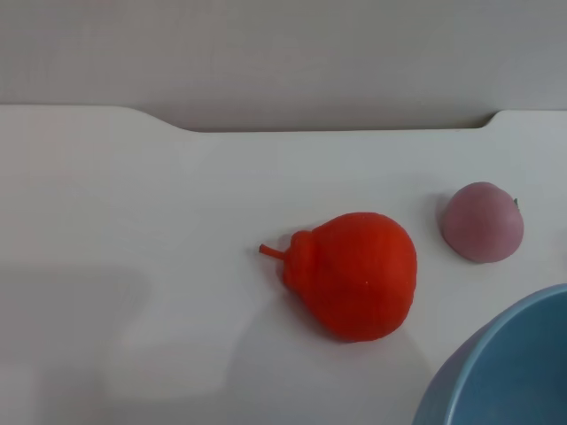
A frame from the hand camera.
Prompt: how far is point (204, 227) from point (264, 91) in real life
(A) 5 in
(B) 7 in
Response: A

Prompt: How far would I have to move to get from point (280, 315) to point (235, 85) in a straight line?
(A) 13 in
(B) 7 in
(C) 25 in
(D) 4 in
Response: B

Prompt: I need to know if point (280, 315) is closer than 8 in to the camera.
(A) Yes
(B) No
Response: B

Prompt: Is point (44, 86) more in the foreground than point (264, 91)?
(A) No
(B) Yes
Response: B

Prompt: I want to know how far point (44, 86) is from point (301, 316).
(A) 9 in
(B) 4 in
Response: A

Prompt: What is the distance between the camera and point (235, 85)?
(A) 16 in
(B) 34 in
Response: A

